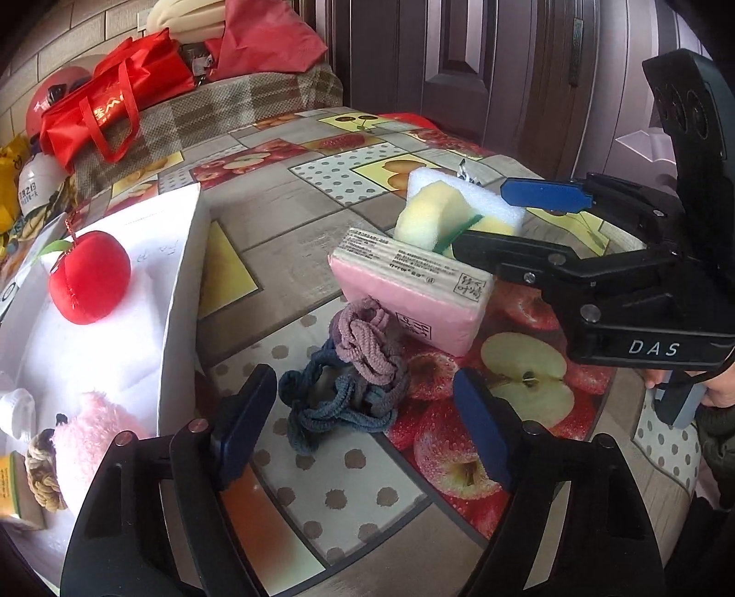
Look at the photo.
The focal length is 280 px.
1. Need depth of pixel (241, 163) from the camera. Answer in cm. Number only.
33.4
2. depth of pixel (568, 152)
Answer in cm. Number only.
35.0
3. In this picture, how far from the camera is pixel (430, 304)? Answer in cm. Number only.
10.9
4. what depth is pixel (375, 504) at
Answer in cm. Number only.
9.5
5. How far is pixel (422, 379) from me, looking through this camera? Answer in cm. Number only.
13.4
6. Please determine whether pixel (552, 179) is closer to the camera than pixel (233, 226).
No
